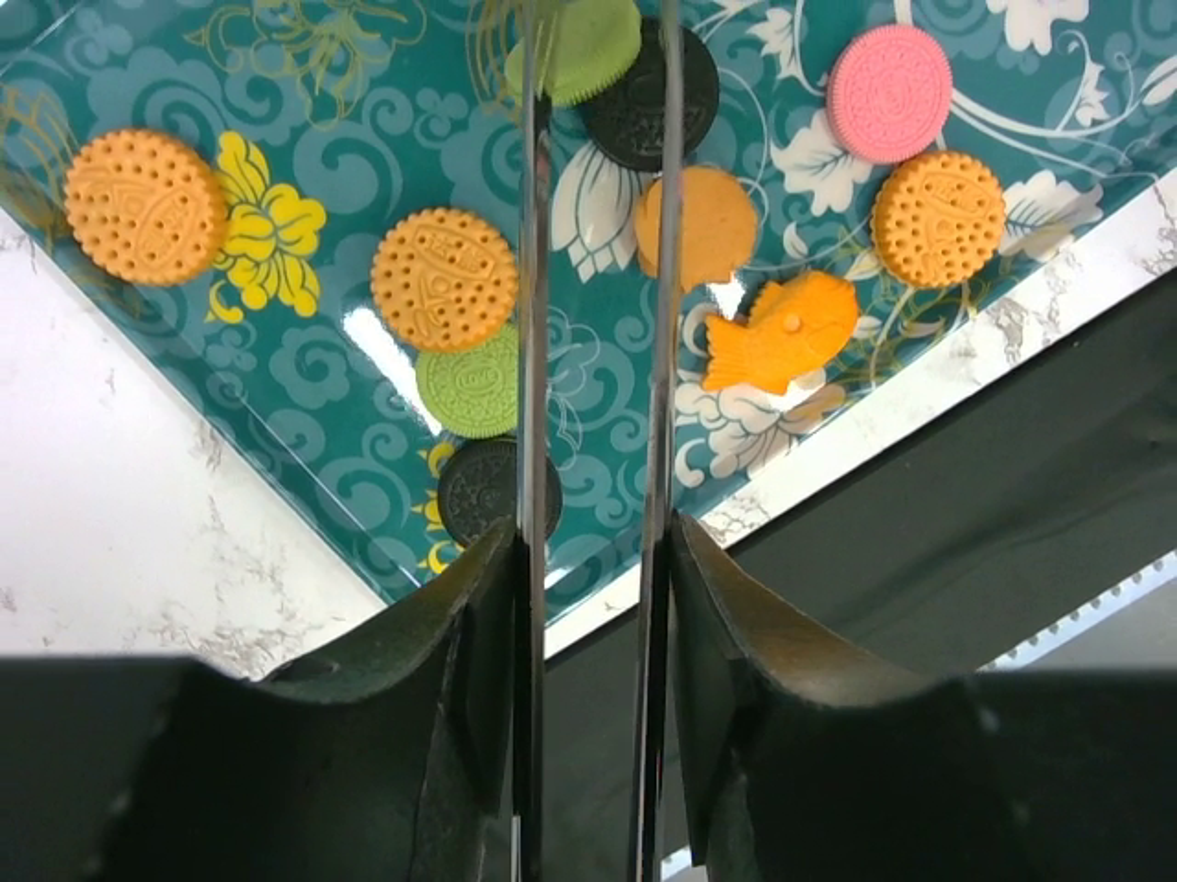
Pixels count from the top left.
- If the black cookie at <622, 118> is tapped gently on its left side as the camera sees it, so it shifts a bit, are the orange cookie at <144, 201> and the black cookie at <622, 118> closer together or further apart afterwards?
- Further apart.
- Seen from in front of a backlit sign showing this photo, does the orange cookie at <144, 201> appear to the right or left of the black cookie at <622, 118>?
- Left.
- Suppose a half-photo thumbnail must exclude the part of the teal floral tray at <344, 114>. Which half, left or right, should it show?
- Right.
